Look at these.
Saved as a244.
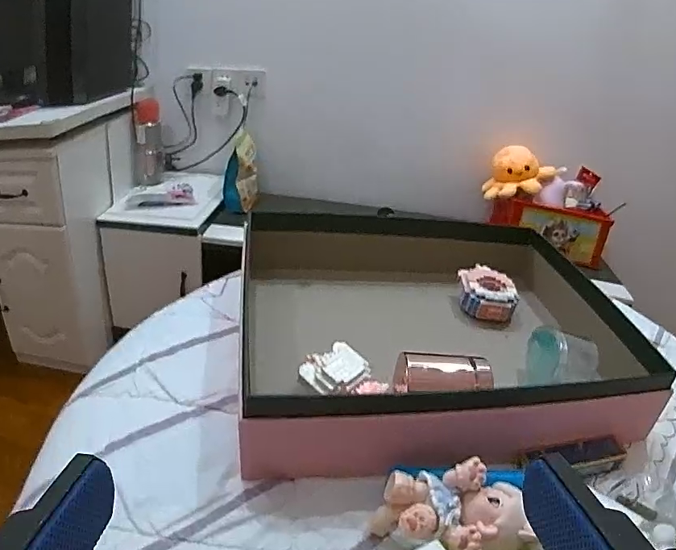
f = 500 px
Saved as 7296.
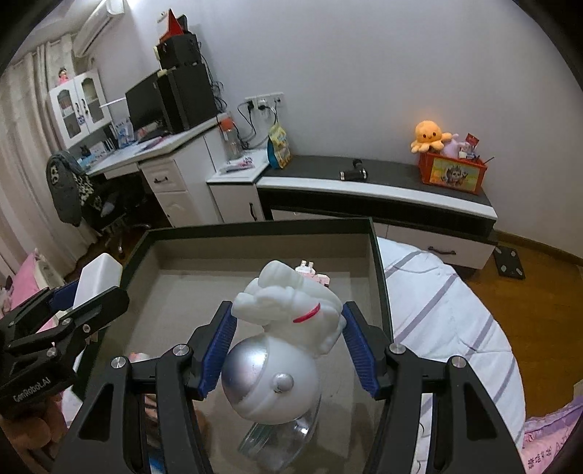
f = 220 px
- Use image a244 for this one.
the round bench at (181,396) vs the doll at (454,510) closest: the doll
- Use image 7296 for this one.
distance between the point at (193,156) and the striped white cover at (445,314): 117.5cm
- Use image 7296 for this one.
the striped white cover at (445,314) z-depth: 17.5cm
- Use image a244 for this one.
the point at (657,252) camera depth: 150.9cm
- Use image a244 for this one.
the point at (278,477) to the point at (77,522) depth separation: 16.8cm
